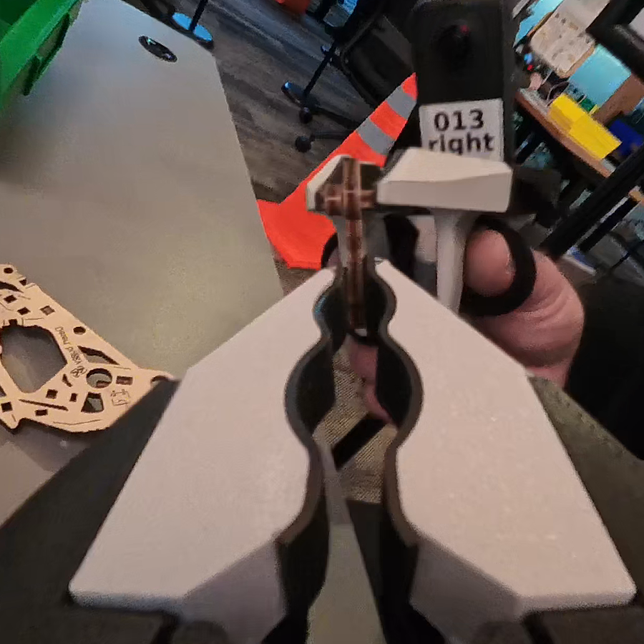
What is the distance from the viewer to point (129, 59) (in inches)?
18.86

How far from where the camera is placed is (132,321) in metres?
0.279

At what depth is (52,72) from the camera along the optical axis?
39.7 centimetres

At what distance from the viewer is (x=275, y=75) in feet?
10.417

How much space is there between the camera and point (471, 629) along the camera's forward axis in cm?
6.6

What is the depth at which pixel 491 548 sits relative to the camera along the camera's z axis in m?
0.067

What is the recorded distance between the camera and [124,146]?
384 mm

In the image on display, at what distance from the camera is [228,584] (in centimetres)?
6.5
